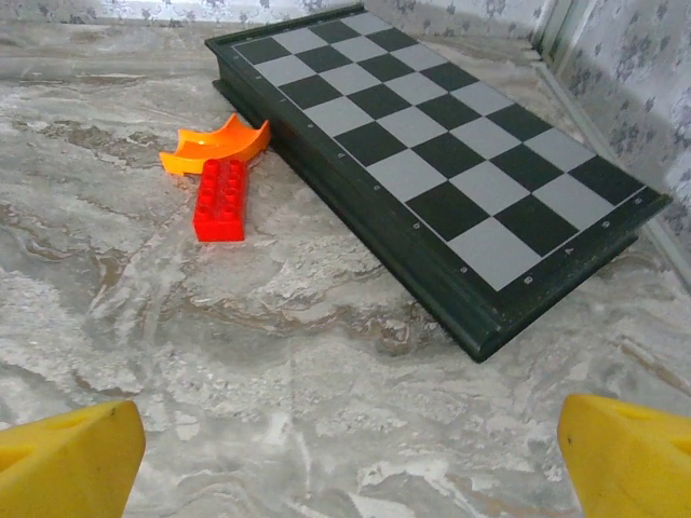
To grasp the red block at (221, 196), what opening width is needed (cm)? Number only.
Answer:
3.2
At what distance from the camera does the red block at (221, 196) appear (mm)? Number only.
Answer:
293
